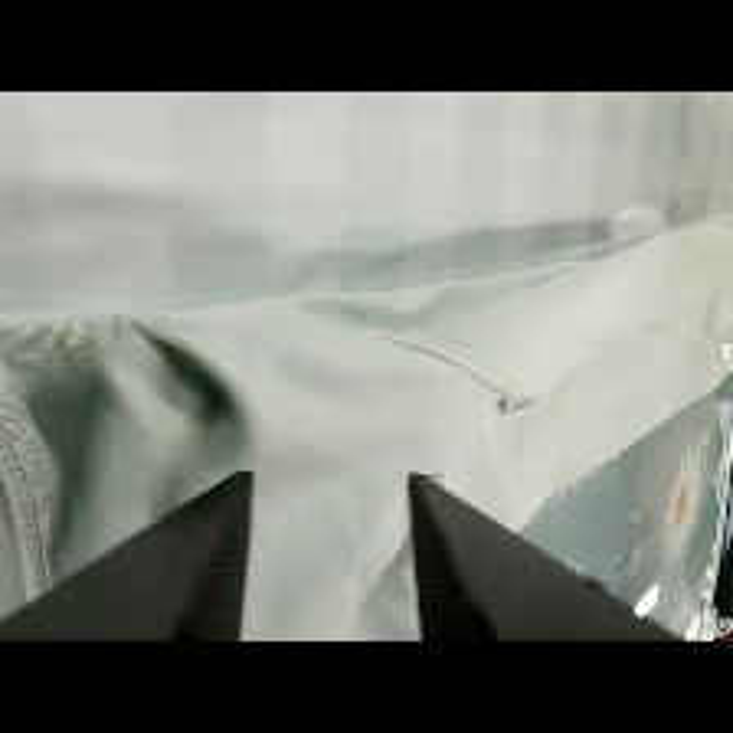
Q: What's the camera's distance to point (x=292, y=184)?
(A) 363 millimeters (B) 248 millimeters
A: B
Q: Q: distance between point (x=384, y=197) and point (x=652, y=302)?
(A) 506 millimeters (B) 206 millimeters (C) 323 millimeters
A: C
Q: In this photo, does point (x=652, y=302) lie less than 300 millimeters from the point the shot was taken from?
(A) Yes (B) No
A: B
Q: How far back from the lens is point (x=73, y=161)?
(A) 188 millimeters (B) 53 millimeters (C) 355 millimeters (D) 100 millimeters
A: A
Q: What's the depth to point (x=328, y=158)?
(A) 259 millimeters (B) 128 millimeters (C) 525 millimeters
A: A
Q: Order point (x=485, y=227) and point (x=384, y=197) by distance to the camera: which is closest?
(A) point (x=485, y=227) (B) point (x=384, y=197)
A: B
